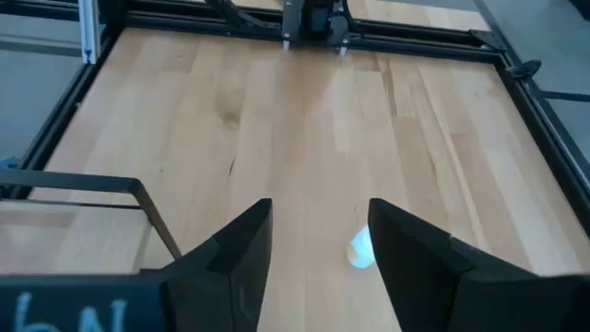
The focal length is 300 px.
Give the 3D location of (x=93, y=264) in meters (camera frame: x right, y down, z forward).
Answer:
(-0.123, 0.063, 0.182)

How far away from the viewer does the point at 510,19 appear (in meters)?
2.50

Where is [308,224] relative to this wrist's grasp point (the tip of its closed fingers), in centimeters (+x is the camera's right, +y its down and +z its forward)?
(0.8, 5.7, 25.9)

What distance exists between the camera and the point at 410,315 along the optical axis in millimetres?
79

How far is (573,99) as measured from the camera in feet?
6.47

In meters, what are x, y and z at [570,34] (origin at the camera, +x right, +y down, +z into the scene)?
(2.304, -1.066, 2.453)

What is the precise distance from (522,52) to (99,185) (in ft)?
9.48

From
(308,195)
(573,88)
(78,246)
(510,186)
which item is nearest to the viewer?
(78,246)

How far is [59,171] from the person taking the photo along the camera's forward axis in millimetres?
376

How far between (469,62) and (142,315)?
27.67 inches

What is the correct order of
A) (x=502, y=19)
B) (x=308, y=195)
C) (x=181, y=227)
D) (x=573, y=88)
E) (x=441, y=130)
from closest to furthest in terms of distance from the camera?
(x=181, y=227) < (x=308, y=195) < (x=441, y=130) < (x=573, y=88) < (x=502, y=19)

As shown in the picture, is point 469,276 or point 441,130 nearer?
point 469,276

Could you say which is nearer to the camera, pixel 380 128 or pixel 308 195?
pixel 308 195

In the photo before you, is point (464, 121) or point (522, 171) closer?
point (522, 171)

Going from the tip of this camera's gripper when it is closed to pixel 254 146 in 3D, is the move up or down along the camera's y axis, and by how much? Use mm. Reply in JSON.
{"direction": "up", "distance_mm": 43}

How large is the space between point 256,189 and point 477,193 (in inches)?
12.23

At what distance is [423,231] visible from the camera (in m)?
0.08

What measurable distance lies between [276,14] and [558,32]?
3.03 meters

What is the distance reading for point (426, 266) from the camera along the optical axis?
7.0 centimetres

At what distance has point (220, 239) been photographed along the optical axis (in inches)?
2.94

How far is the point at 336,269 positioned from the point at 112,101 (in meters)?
0.40

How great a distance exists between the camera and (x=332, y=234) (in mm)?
364

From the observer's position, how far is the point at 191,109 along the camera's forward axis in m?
0.45

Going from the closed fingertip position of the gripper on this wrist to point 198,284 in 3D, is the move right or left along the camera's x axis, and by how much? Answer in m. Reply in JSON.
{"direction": "left", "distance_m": 0.025}

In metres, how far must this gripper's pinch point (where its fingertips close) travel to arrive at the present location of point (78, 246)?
0.17

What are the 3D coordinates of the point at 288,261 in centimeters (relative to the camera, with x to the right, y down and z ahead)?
(-0.6, 11.2, 34.1)

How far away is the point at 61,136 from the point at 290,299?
38.0 centimetres
